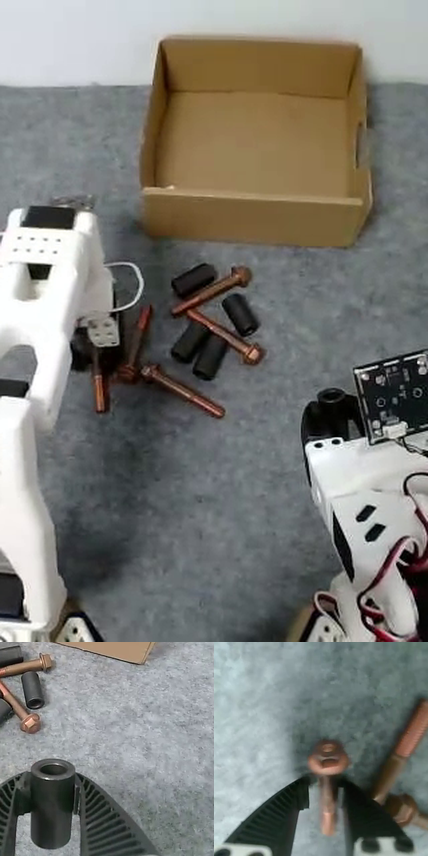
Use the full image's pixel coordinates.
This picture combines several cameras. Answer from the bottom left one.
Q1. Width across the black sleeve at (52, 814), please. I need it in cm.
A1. 1.9 cm

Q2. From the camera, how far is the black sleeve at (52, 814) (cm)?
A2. 12.1 cm

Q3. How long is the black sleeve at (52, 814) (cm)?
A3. 4.2 cm

